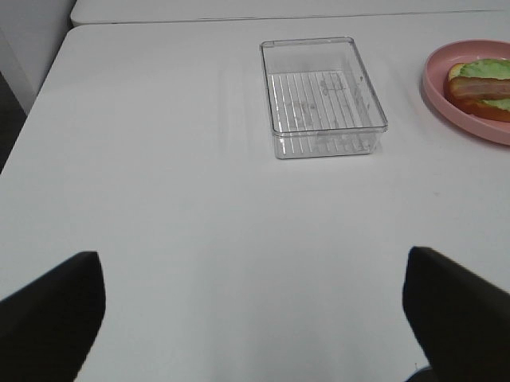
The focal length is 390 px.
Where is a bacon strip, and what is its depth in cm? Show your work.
Position in the image: (464, 87)
Opposite edges: (479, 78), (479, 99)
Size in the image = 99 − 78 = 21 px
Physical size ≈ 2.8 cm
Depth = focal length × physical size ÷ size in the image = 390 × 2.8 ÷ 21 = 52.0 cm
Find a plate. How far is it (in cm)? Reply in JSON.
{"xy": [468, 51], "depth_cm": 59.6}
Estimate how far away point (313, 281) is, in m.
0.378
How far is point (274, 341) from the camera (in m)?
0.342
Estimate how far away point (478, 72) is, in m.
0.544
